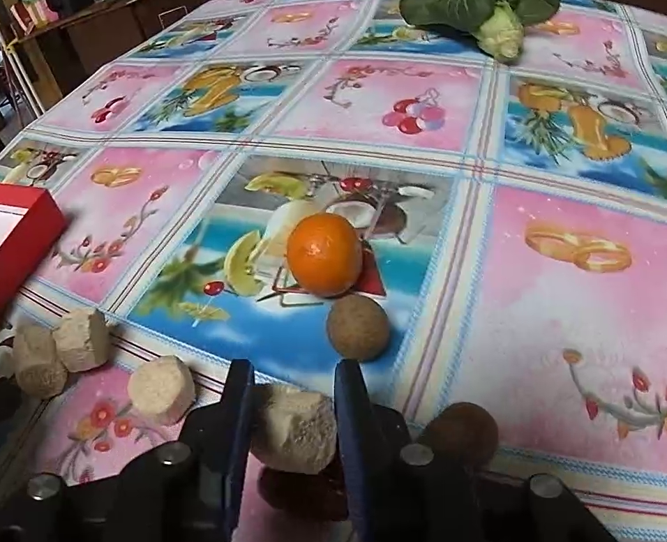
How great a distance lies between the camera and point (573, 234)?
7.01 inches

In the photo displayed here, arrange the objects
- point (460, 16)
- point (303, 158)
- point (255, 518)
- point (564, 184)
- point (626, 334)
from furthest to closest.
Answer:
point (460, 16) → point (303, 158) → point (564, 184) → point (626, 334) → point (255, 518)

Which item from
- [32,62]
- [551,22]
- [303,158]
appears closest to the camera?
[303,158]

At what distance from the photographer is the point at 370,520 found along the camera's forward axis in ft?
0.21

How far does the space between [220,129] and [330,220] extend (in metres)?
0.16

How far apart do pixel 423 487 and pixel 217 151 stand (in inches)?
9.63

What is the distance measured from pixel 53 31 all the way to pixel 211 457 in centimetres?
227.3

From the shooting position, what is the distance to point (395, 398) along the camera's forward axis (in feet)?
0.47

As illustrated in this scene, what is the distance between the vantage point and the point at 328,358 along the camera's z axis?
157mm

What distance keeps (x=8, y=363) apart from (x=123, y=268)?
84mm

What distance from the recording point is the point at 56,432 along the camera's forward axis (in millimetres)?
146

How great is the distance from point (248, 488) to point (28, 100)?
7.498ft

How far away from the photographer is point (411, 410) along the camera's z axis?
0.14 m

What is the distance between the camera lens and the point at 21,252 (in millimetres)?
205

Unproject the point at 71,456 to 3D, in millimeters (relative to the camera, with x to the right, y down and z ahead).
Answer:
(-104, 76, 138)

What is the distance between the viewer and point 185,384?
0.475ft

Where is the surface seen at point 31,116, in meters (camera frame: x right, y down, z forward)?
(-1.579, -0.827, 1.758)

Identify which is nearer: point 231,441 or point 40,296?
point 231,441

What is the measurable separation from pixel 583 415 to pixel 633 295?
6.2cm

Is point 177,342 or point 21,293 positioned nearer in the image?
point 177,342

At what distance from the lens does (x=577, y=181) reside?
200mm

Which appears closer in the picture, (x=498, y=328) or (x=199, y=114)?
(x=498, y=328)

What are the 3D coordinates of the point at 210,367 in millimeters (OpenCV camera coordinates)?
(-48, 38, 161)
